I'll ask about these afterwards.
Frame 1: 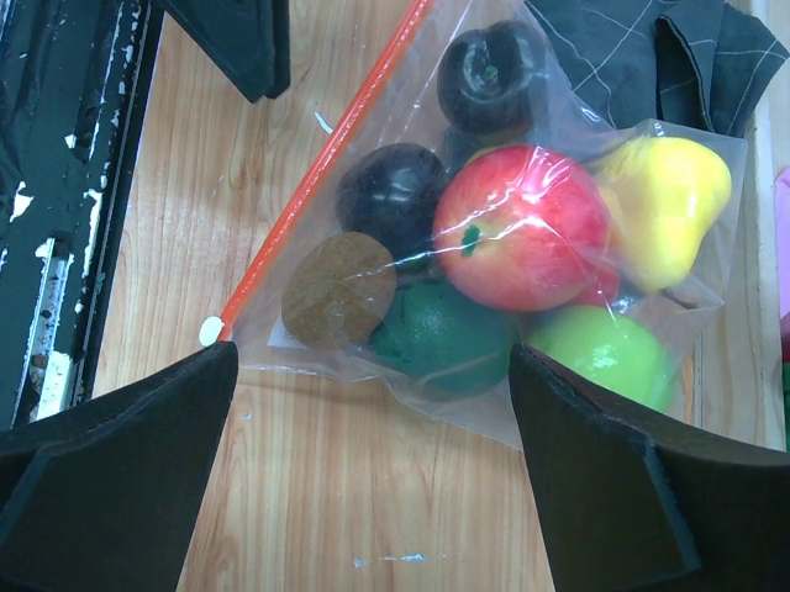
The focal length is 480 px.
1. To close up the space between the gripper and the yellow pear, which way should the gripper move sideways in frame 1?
Right.
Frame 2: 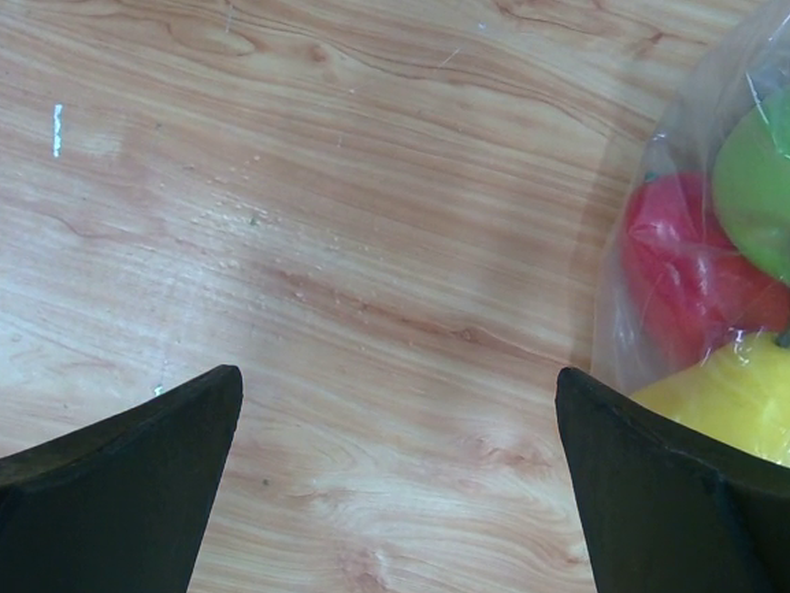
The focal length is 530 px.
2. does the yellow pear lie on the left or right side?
Right.
